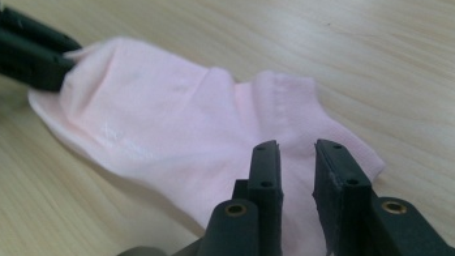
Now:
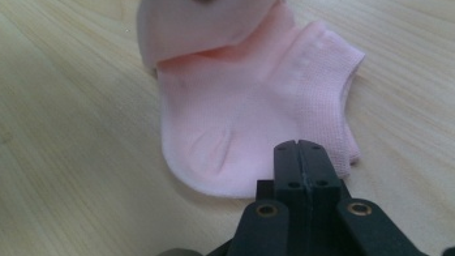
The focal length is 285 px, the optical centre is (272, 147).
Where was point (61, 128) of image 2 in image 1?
out of view
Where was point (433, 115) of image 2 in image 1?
hidden
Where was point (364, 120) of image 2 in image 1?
hidden
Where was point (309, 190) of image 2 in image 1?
on the gripper
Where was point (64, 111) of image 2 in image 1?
out of view
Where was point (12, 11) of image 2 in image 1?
out of view
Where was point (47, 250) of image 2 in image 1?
out of view
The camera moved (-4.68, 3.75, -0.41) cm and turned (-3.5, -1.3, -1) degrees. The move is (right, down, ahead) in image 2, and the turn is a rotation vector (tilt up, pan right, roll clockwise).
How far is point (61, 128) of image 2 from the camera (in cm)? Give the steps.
Match in image 1: out of view, so can't triangulate
Depth ≈ 13.5 cm
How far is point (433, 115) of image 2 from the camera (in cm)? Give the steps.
Match in image 1: hidden, so can't triangulate
Depth ≈ 12.8 cm
